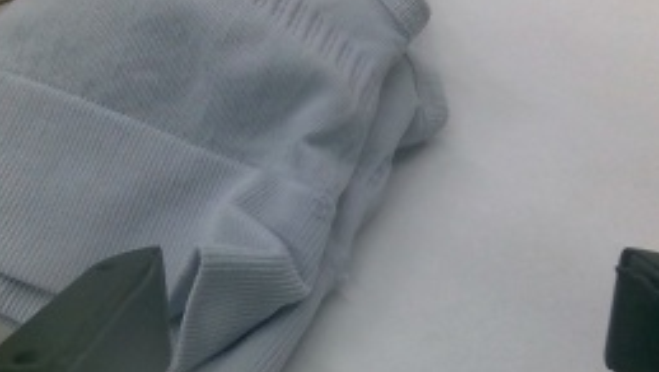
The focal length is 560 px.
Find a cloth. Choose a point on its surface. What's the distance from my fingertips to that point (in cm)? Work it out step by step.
Where the fingertips would meet: pixel (381, 271), depth ≈ 11.2 cm
Cloth: pixel (179, 108), depth ≈ 16.1 cm
Forward = object depth - fingertip depth = 16.1 - 11.2 = 4.9 cm
Right of the fingertips ≈ -5.5 cm
Down from the fingertips ≈ -4.5 cm
Total distance = √(forward² + right² + down²) = √(4.9² + (-5.5)² + (-4.5)²) = 8.6 cm
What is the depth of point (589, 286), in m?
0.166
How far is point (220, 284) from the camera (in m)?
0.137
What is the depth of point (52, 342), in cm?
6.8
